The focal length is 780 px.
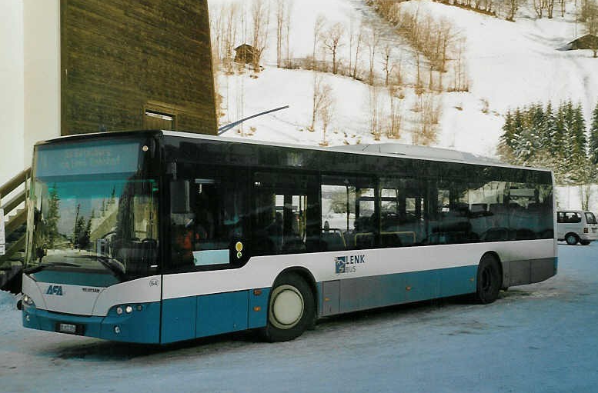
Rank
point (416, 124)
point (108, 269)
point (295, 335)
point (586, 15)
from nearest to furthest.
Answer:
point (108, 269), point (295, 335), point (586, 15), point (416, 124)

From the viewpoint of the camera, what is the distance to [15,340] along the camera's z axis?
10410mm

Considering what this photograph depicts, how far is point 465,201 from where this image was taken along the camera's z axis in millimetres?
13874

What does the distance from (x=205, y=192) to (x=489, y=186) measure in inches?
276

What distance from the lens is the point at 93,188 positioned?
880cm

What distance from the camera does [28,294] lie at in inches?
368

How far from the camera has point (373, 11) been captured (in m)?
46.0

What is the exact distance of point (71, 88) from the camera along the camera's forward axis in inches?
649

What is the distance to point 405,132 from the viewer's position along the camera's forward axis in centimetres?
4654

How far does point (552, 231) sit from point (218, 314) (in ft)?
30.4

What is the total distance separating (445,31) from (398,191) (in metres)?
37.4

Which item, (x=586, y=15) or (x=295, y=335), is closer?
(x=295, y=335)

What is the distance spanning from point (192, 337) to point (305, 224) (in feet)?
8.19

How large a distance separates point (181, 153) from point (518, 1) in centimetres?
3828

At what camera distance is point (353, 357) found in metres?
9.26

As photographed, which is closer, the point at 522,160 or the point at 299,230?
the point at 299,230

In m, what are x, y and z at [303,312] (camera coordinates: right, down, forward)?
(0.06, 1.58, 10.56)

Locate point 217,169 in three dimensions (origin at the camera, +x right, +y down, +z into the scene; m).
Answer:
(-1.00, -0.33, 9.49)

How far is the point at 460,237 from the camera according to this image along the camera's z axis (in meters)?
13.8

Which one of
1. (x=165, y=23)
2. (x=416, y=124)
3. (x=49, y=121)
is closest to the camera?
(x=49, y=121)

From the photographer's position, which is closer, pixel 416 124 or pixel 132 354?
pixel 132 354

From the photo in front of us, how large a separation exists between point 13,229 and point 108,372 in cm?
753

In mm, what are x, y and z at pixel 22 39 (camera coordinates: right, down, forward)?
(-5980, -3399, 16664)
